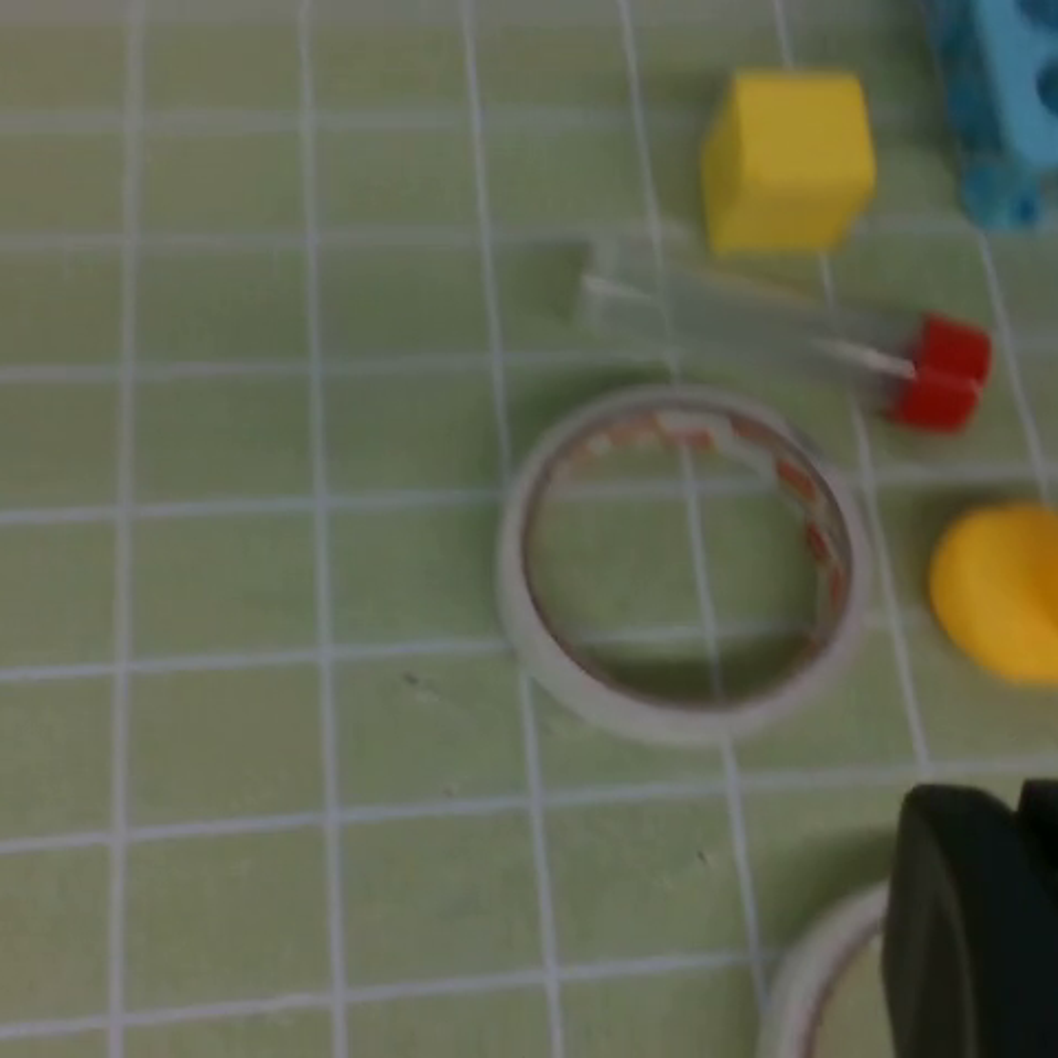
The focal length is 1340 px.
(1) If held right in front of the wrist camera, which would block more of the view, the tape roll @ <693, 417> or the yellow cube @ <785, 159>?
Solution: the tape roll
(2) Which has less clearance from the photo's top edge, the yellow cube @ <785, 159> or the red cap @ <953, 358>?
Solution: the yellow cube
(3) Should the robot plan a wider path for the red cap @ <953, 358> than for the tape roll?
Solution: no
(4) Rotate the picture 90 degrees anticlockwise: which edge, top or bottom, is the yellow rubber duck now closer to?
Solution: top
(5) If the image is cropped to the columns between its left edge and the tape roll's center, is the red cap @ <953, 358>'s center inside the crop?
Solution: no
(6) Suppose someone mistakenly exchanged the positions of the tape roll and the red cap @ <953, 358>. Would the red cap @ <953, 358> end up on the left or right of the tape roll from this camera's view?
Solution: left
